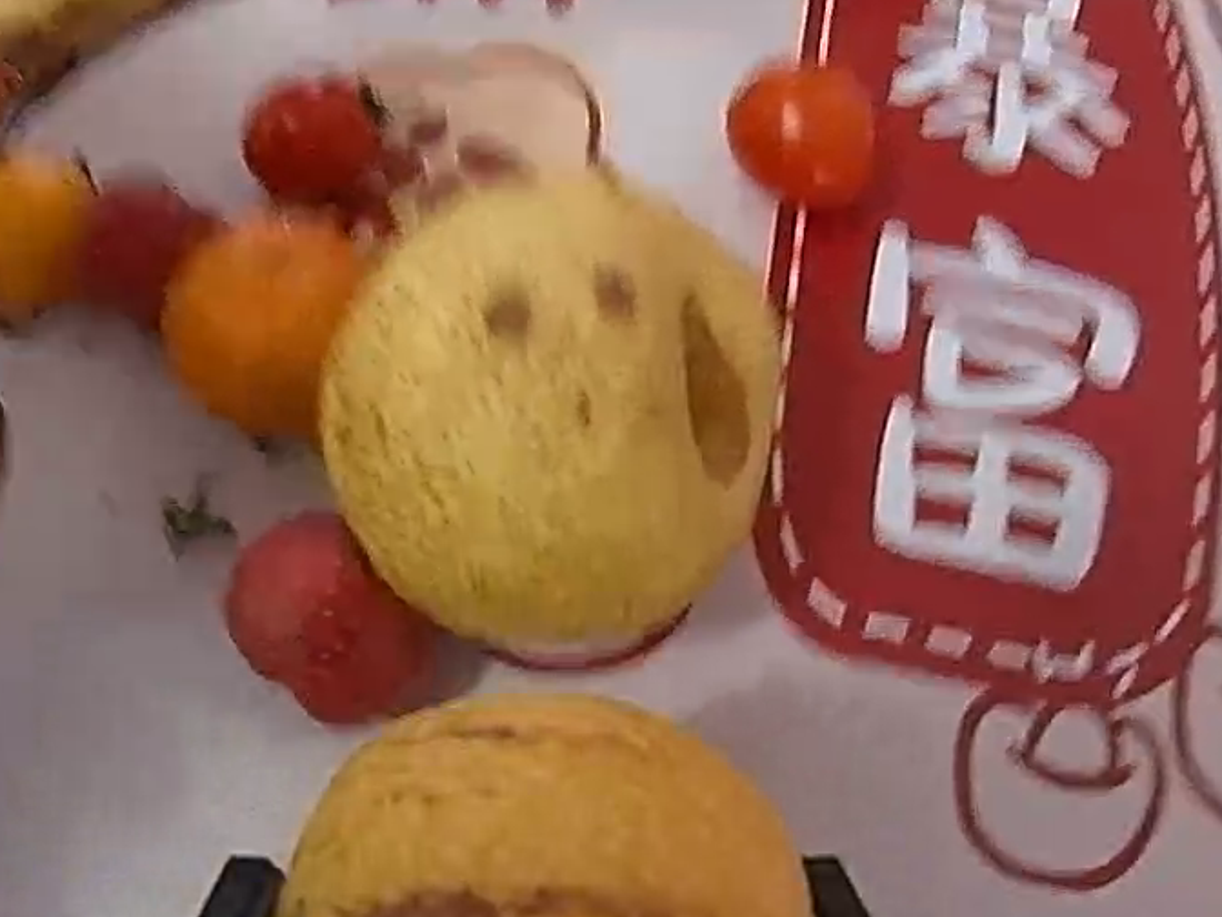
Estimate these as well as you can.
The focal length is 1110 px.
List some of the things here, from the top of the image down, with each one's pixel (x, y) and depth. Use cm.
1. red tomato: [806, 133], 18.7 cm
2. red tomato: [317, 141], 20.3 cm
3. red strawberry: [140, 230], 19.2 cm
4. orange fruit: [251, 317], 17.7 cm
5. yellow round melon: [548, 413], 12.7 cm
6. red strawberry: [306, 608], 16.1 cm

